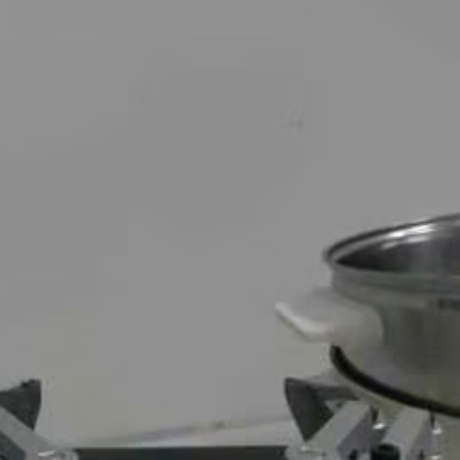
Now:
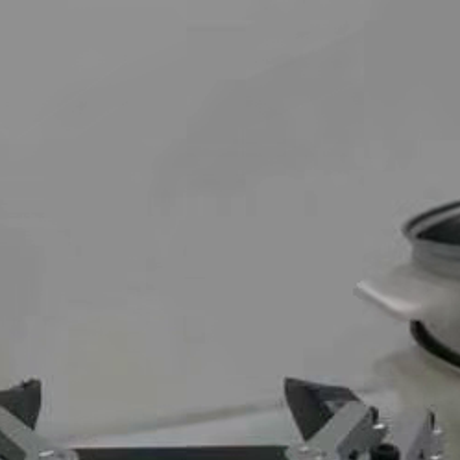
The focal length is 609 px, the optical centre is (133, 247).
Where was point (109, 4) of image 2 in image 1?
[58, 21]
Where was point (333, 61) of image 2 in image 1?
[275, 88]
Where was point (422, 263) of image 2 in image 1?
[338, 287]
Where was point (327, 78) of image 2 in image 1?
[270, 104]
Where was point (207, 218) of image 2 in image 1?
[149, 237]
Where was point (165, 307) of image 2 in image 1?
[104, 324]
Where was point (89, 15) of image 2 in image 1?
[38, 31]
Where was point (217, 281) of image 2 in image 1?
[157, 300]
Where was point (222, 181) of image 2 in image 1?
[165, 201]
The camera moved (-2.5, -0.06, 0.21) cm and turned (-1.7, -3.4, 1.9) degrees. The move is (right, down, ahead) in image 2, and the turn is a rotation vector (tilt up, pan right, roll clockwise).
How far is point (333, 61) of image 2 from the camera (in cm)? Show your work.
In image 1: (275, 88)
Lens distortion: small
With the camera's turn undone = (275, 88) rotated by (1.7, 3.4, -1.9) degrees = (309, 61)
Disparity in x = 309 - 333 = -24 px
Pixels from centre = 309 - 133 = 176 px
Depth = (focal length × move right - pixels from centre × move ahead) / disparity = (609 × (-2.5) - 176 × 0.21) / (-24) = (-1522.5 - 36.96) / (-24) = -1559.46 / (-24) = 65.0 cm
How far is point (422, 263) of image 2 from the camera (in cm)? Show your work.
In image 1: (338, 287)
Lens distortion: small
With the camera's turn undone = (338, 287) rotated by (1.7, 3.4, -1.9) degrees = (380, 262)
Disparity in x = 380 - 422 = -42 px
Pixels from centre = 380 - 133 = 247 px
Depth = (focal length × move right - pixels from centre × move ahead) / disparity = (609 × (-2.5) - 247 × 0.21) / (-42) = (-1522.5 - 51.87) / (-42) = -1574.37 / (-42) = 37.5 cm
